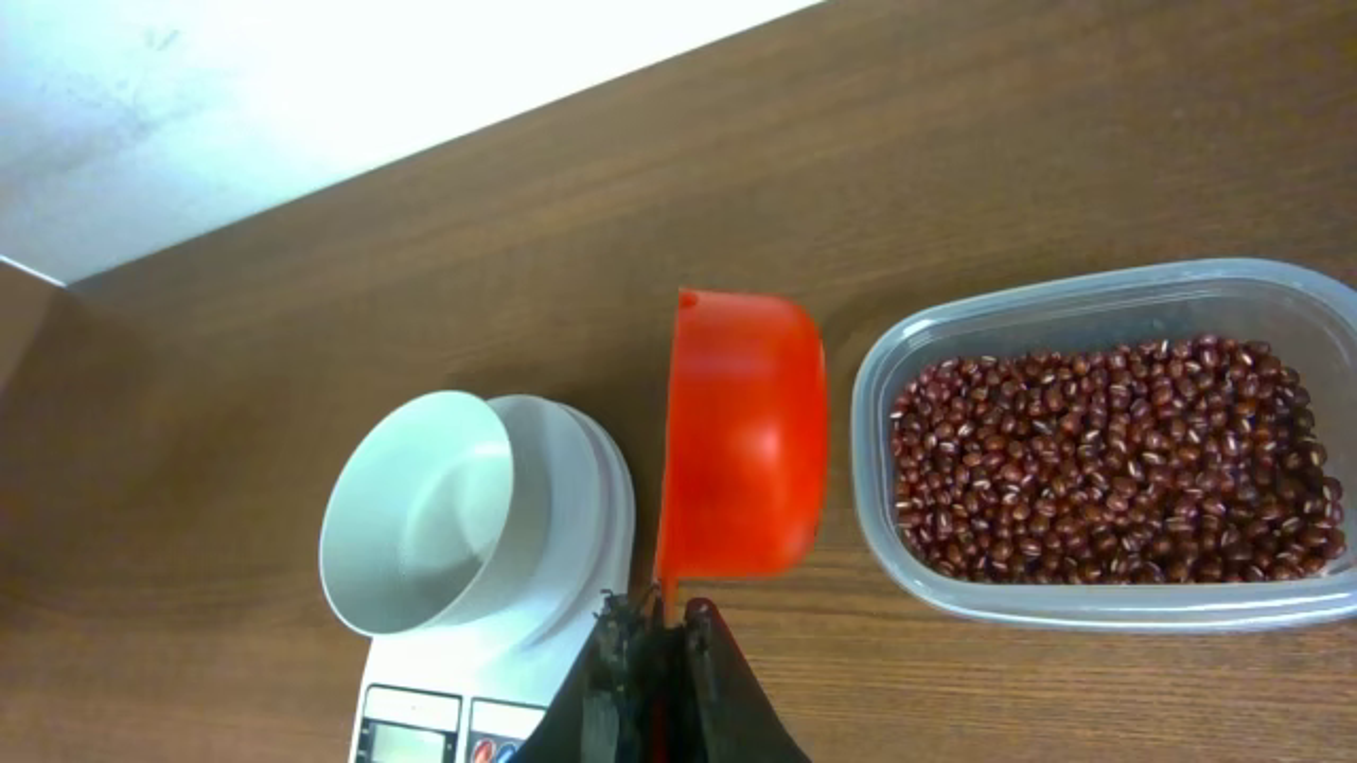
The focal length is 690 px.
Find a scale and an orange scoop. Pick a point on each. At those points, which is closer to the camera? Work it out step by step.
Scale: at (463, 679), depth: about 34.8 cm
Orange scoop: at (747, 454), depth: about 9.6 cm
Depths: 9.6 < 34.8
Closer: orange scoop
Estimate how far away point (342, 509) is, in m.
0.35
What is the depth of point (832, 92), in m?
0.45
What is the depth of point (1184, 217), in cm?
31.5
